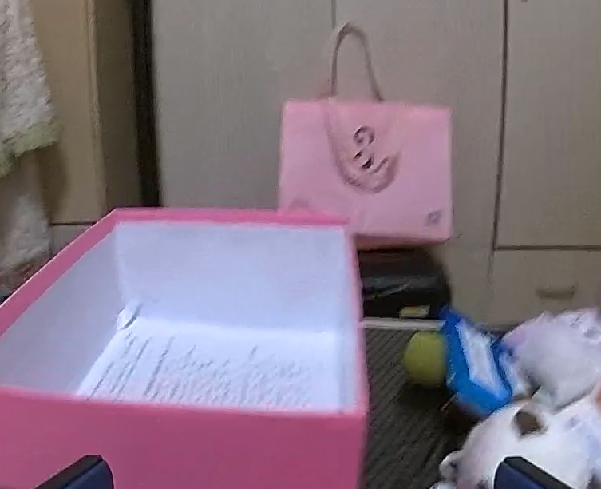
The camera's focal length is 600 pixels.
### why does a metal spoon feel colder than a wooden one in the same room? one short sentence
metal conducts heat away from your hand faster than wood does.

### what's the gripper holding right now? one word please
nothing

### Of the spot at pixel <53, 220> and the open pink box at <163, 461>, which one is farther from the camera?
The farther one is the spot at pixel <53, 220>.

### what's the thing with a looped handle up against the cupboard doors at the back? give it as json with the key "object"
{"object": "pink bag"}

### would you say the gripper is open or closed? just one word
open

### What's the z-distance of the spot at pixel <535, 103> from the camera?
About 116.3 cm from the camera.

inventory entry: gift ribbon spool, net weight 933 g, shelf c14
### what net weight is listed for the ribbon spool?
the ribbon spool's net weight is listed as 933 g.

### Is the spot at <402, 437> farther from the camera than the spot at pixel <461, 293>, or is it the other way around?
The spot at pixel <461, 293> is the more distant one.

